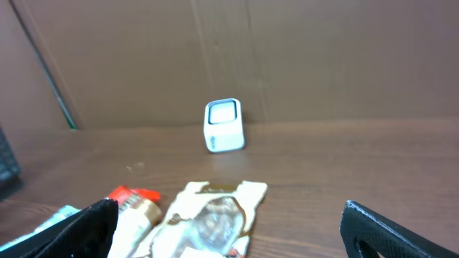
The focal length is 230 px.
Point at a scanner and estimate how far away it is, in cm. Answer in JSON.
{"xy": [224, 125], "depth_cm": 54.3}
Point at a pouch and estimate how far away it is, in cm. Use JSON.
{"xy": [214, 214], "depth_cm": 34.1}
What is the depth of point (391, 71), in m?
0.513
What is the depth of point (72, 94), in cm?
91.1
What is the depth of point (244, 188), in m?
0.409
